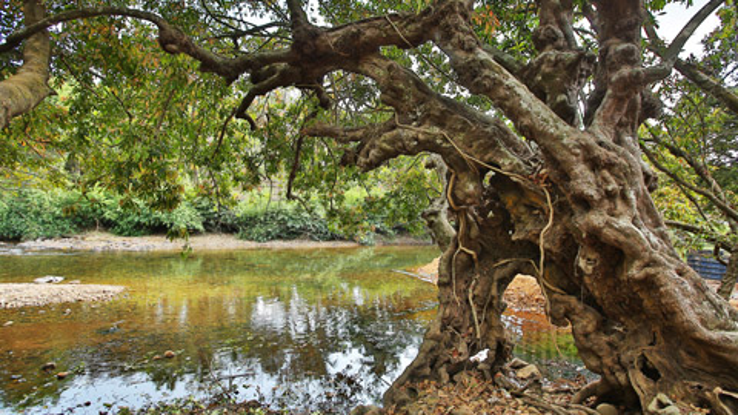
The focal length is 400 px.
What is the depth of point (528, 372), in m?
5.15
